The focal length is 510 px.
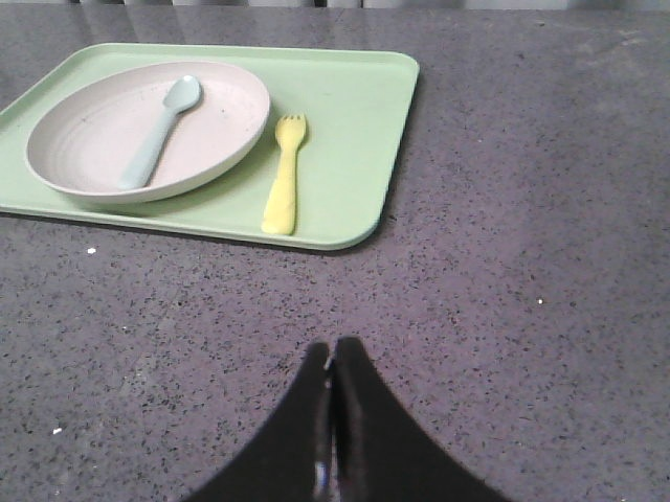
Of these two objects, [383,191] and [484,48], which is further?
[484,48]

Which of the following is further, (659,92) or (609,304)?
(659,92)

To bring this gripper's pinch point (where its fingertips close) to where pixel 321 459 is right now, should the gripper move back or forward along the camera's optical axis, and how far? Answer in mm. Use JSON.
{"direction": "back", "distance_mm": 46}

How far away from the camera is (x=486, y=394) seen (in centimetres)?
26.5

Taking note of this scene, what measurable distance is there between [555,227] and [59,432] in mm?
316

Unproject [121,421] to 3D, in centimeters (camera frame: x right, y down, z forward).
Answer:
(-10.9, 9.5, 27.0)

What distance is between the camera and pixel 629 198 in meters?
0.355

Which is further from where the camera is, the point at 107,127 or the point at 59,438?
the point at 107,127

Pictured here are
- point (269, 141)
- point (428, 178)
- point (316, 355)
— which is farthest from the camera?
point (269, 141)

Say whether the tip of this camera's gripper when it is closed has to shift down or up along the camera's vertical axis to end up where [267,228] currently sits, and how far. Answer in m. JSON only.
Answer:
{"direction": "up", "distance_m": 0.039}

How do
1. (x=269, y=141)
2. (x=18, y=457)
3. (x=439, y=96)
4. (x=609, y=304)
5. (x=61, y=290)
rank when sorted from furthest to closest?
(x=439, y=96), (x=269, y=141), (x=61, y=290), (x=609, y=304), (x=18, y=457)

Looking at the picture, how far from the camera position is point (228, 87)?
19.00 inches

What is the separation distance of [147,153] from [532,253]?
0.300 m

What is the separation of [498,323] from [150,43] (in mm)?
507

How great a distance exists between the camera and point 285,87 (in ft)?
1.633

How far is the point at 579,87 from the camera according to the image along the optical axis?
0.458 metres

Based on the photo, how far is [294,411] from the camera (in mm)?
83

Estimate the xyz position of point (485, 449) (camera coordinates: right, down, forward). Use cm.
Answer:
(7.3, 10.0, 24.6)

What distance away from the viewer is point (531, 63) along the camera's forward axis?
0.495m

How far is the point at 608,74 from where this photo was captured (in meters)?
0.469

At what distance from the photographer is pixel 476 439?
24.9cm

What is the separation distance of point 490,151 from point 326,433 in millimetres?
364

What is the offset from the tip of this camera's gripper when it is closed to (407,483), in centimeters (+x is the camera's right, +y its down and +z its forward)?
(0.6, -0.2, -5.3)

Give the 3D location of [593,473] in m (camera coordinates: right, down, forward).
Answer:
(0.118, 0.106, 0.234)

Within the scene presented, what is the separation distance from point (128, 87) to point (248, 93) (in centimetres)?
11.9

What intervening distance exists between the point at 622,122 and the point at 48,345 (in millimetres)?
443

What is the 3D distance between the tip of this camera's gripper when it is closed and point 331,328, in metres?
0.185
